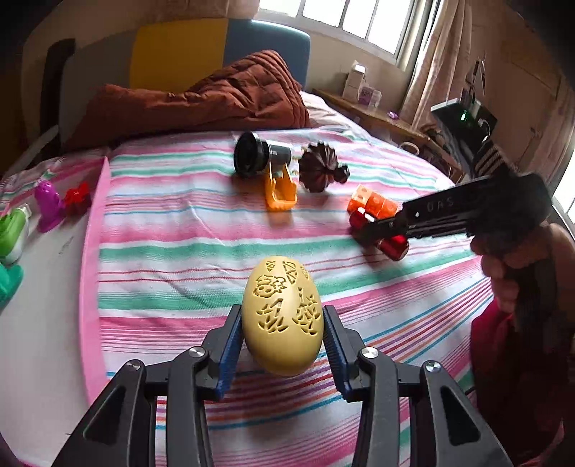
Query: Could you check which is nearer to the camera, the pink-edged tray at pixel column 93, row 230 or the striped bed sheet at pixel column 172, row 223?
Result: the pink-edged tray
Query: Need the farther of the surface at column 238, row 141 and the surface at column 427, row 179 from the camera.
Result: the surface at column 427, row 179
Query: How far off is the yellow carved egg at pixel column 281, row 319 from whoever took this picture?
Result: 95 millimeters
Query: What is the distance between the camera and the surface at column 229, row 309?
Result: 140 millimeters
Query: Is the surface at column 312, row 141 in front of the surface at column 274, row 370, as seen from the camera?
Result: no
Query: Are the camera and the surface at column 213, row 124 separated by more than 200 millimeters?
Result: yes
